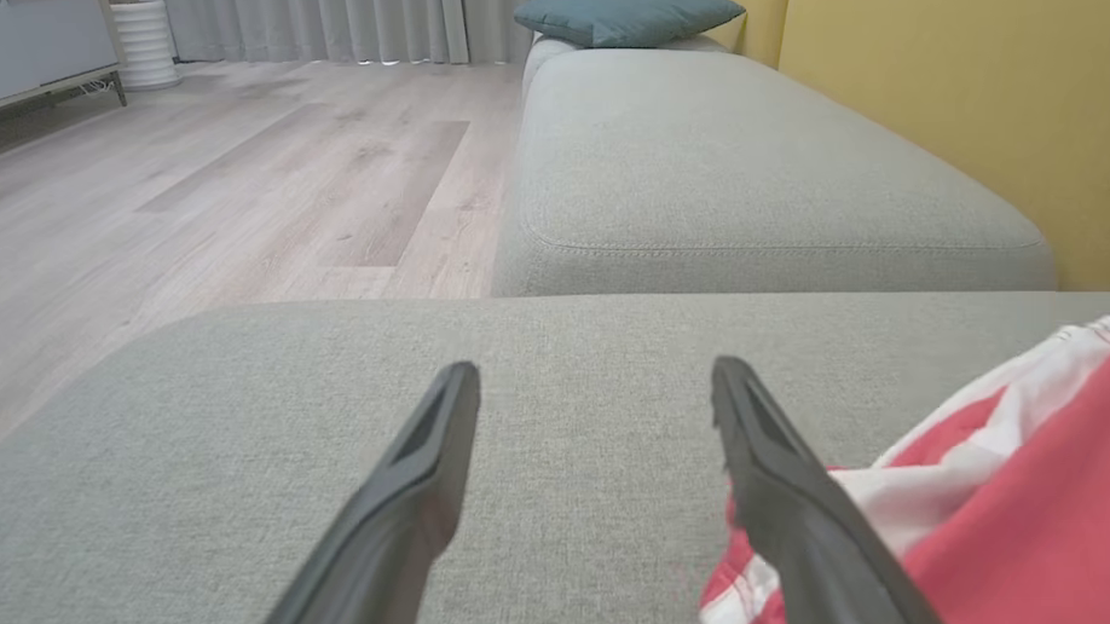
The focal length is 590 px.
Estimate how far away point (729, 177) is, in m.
0.61
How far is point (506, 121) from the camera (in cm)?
226.0
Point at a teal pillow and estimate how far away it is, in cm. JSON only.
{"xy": [636, 12], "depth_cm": 148.1}
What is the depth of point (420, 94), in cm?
264.6
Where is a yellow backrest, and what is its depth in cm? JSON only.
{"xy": [1088, 27], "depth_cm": 58.0}
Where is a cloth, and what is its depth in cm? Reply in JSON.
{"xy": [1109, 508], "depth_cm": 19.6}
